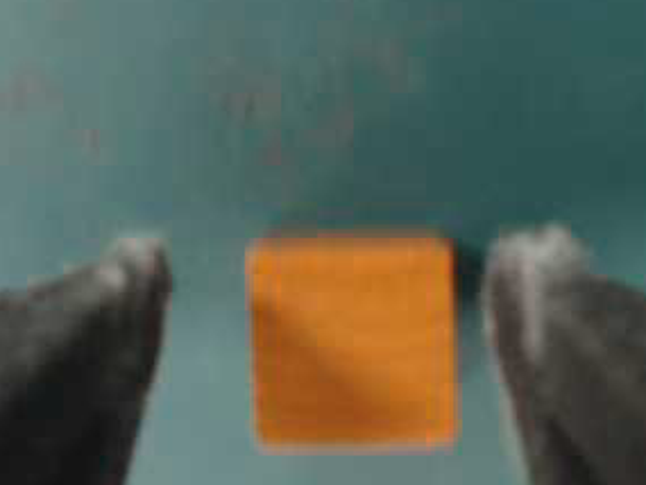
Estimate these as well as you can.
By my estimate, the spot at pixel (214, 5) is 19.9 cm from the camera.
The distance separating the spot at pixel (214, 5) and the spot at pixel (295, 268) is roughly 4.2 cm.
The spot at pixel (490, 89) lies at roughly 20.0 cm from the camera.
The distance from the spot at pixel (132, 216) to the spot at pixel (490, 89) is 5.2 cm.
From the lens, the spot at pixel (132, 216) is about 20.0 cm away.
